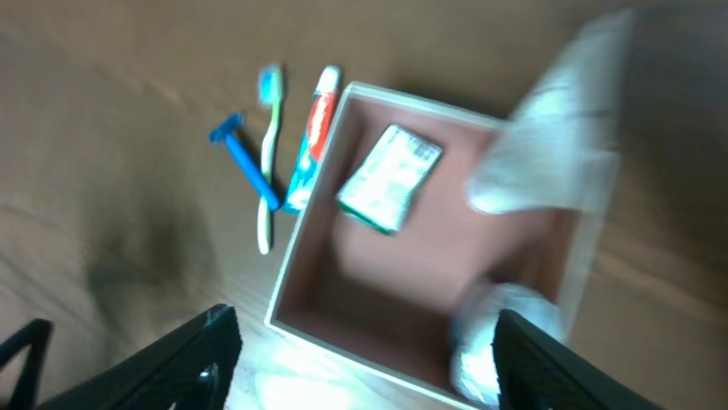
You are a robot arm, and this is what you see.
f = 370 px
Calculate the distance from the spot at [273, 180] to the spot at [30, 210]. In centimeters, please. No need to be exact. About 30 cm
Report the point-to-point distance between the spot at [308, 267] and the spot at [672, 371]. In centimeters, please. No need to be exact. About 32 cm
How far away does the spot at [43, 148] sit from the point where this was shot, in centimeters? No need to be exact. About 43 cm
How much distance separates the camera from the spot at [30, 210], in centimeters? No need to be exact. About 42 cm
Is the spot at [156, 187] further away from the camera than the spot at [672, 371]? (Y/N) Y
the depth at the spot at [273, 180], in centimeters? No need to be exact. About 38 cm
Give the depth of the spot at [294, 276] relative to the camera. In centimeters, please. No need to be exact. About 30 cm
